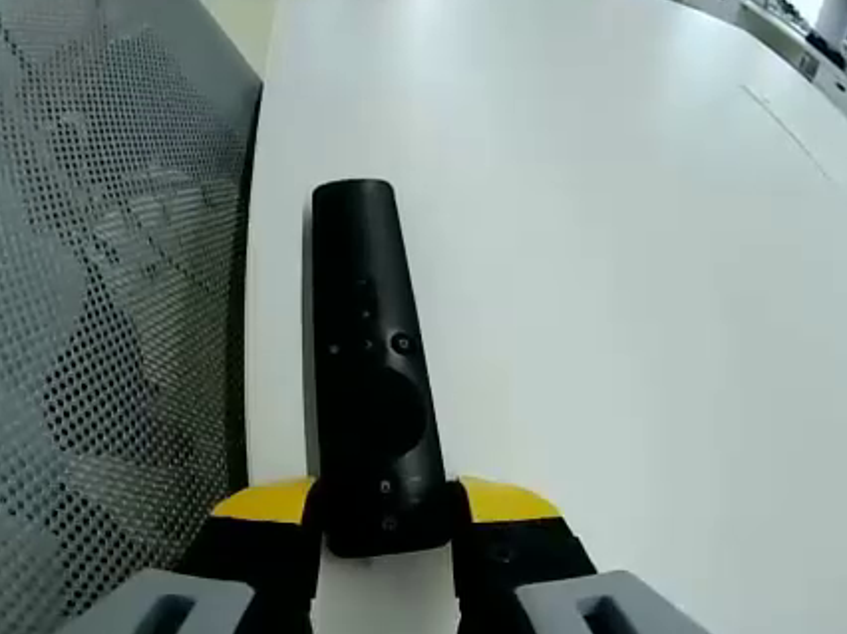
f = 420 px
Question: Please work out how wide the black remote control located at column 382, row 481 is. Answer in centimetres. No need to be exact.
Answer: 3 cm

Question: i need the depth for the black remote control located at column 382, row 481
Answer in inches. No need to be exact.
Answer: 4 in

